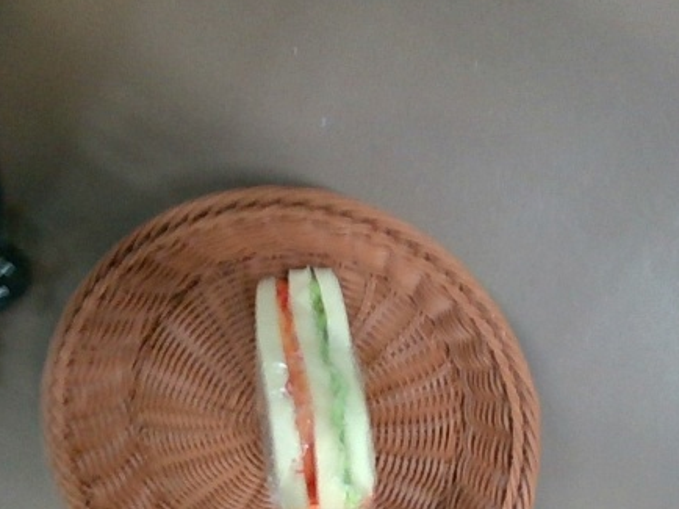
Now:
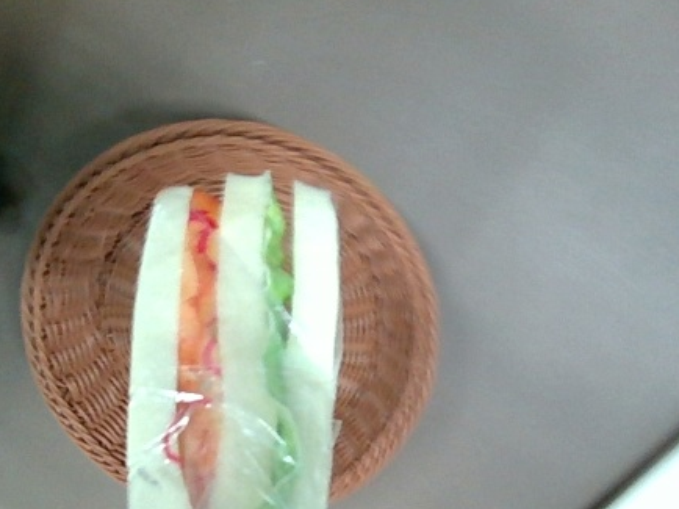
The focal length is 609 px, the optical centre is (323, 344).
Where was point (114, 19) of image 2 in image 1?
[160, 76]
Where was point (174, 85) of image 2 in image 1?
[225, 148]
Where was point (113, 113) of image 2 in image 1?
[155, 180]
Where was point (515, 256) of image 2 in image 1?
[632, 344]
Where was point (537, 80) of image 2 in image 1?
[661, 134]
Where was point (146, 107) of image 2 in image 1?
[192, 173]
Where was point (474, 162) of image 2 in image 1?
[581, 232]
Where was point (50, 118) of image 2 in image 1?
[87, 186]
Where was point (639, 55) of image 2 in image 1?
out of view
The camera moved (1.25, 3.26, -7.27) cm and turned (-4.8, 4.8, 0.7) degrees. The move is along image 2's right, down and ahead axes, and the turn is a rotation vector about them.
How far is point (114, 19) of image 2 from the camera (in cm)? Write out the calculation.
In image 1: (160, 76)
Lens distortion: small
With the camera's turn undone = (160, 76) rotated by (4.8, -4.8, -0.7) degrees = (92, 7)
Parallax in x = 92 - 114 = -22 px
Pixels from centre = 92 - 323 = -231 px
Depth = (focal length * move right - pixels from centre * move ahead) / parallax = (609 * 1.25 - (-231) * (-7.27)) / (-22) = (761.25 - 1679.37) / (-22) = -918.12 / (-22) = 41.7 cm
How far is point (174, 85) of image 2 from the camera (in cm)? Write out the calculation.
In image 1: (225, 148)
Lens distortion: small
With the camera's turn undone = (225, 148) rotated by (4.8, -4.8, -0.7) degrees = (165, 87)
Parallax in x = 165 - 174 = -9 px, too small to triangulate
Depth by eye ≈ 42.4 cm
